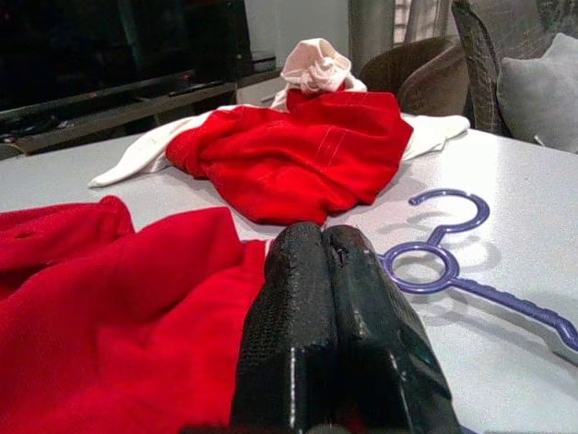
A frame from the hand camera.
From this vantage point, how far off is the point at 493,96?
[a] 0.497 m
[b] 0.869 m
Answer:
[b] 0.869 m
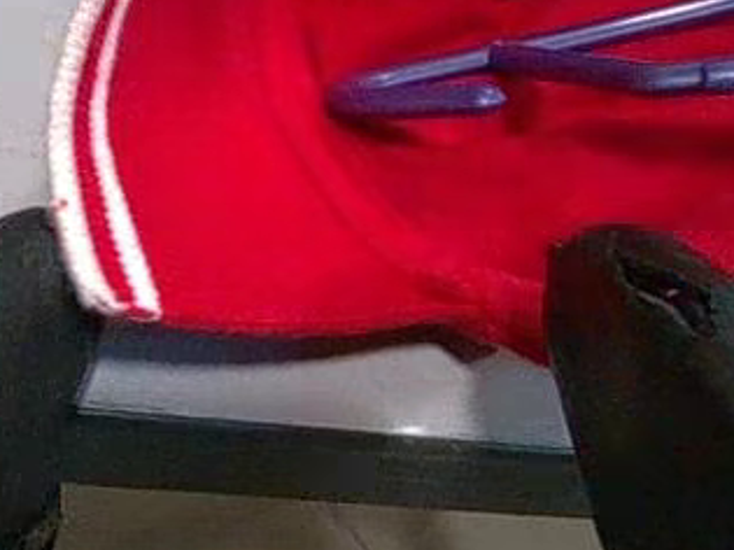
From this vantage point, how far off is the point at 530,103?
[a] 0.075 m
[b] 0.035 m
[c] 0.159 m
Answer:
[c] 0.159 m
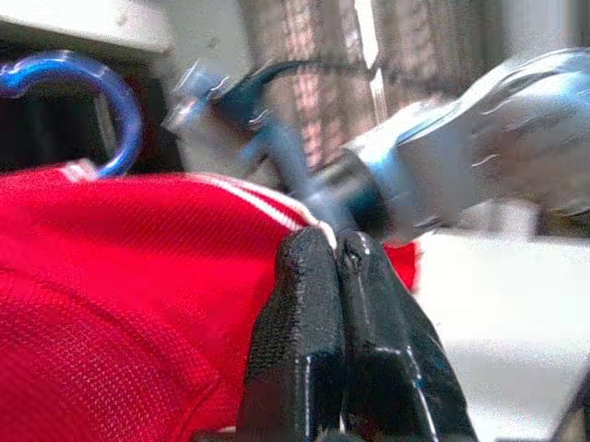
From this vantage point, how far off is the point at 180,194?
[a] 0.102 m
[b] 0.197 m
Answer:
[a] 0.102 m
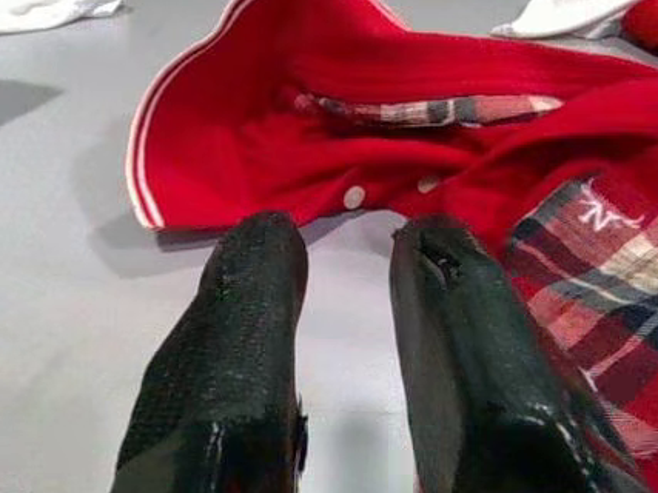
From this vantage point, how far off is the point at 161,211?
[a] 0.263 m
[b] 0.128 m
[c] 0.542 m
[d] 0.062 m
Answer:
[a] 0.263 m
